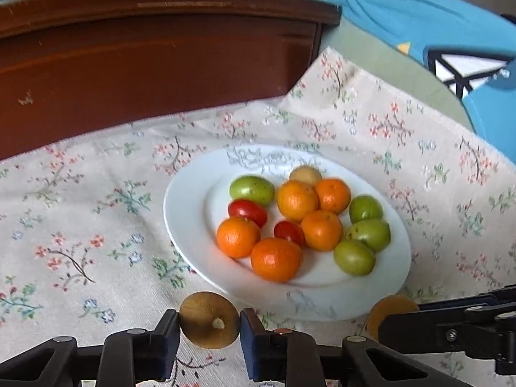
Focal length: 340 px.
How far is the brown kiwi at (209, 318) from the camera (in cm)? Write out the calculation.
True size ~ 2.6 cm
Edges: (209, 292), (209, 349)
Size in pixels = 349 - 292 = 57 px
Depth = focal length * true size / size in pixels = 340 * 2.6 / 57 = 15.5 cm
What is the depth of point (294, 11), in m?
0.326
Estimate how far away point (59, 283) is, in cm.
20.8
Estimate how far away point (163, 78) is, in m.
0.328
